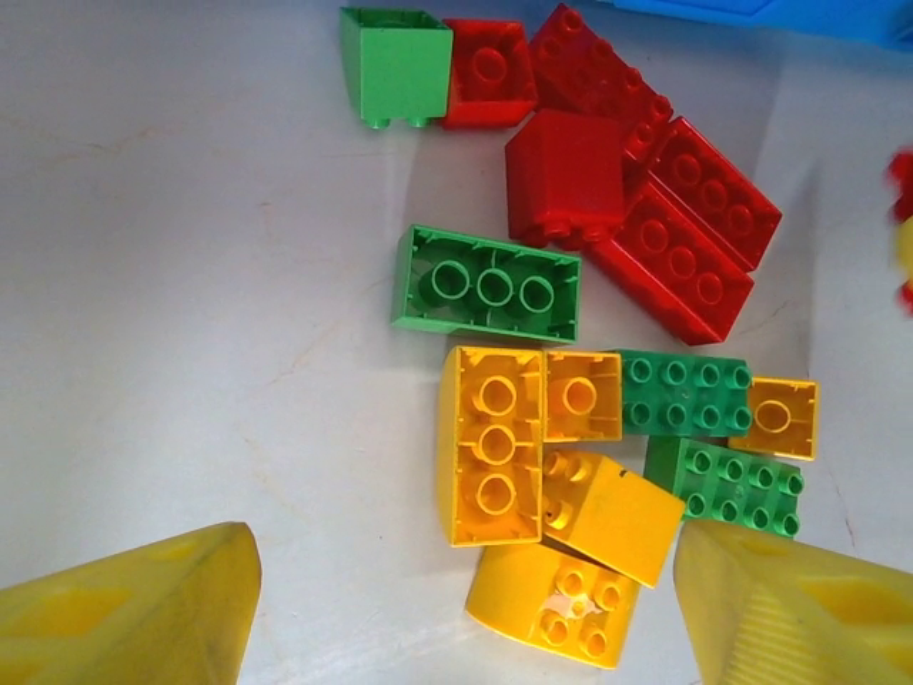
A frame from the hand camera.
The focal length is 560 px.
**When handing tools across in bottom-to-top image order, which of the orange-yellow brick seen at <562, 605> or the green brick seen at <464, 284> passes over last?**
the green brick

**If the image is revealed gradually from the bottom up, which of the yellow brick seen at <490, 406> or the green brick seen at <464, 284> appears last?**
the green brick

